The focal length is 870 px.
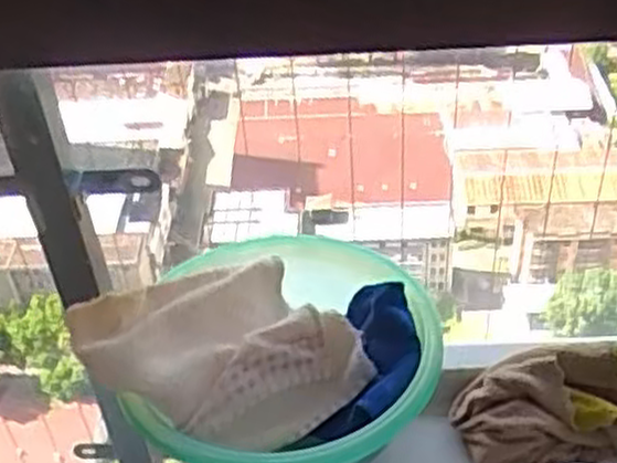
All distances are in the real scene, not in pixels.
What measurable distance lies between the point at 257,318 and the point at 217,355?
1.66 inches

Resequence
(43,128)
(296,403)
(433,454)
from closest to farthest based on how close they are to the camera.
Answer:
(296,403) → (433,454) → (43,128)

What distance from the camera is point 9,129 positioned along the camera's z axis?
2.604 ft

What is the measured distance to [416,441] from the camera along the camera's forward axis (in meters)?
0.647

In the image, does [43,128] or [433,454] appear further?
[43,128]

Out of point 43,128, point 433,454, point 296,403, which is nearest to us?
point 296,403

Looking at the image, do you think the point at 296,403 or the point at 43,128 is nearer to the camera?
the point at 296,403

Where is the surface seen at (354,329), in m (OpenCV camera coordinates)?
(0.033, 0.071, 0.622)

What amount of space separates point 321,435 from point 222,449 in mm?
64

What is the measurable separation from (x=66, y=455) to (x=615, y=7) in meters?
1.064

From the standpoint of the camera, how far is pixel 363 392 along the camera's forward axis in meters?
0.581

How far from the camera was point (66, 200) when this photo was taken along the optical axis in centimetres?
82.2

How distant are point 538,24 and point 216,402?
307 mm

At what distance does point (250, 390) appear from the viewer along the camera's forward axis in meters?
0.567

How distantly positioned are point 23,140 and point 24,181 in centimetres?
5.9

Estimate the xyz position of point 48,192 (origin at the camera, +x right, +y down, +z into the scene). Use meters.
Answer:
(-0.244, -0.035, 0.837)

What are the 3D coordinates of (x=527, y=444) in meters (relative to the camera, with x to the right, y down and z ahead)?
(0.159, 0.155, 0.619)

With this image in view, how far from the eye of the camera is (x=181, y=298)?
60.9 centimetres

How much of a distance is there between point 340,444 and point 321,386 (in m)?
0.067

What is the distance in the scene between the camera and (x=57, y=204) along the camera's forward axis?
82.9cm

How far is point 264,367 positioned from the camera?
1.889 feet

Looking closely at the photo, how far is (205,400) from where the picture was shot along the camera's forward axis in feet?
1.805
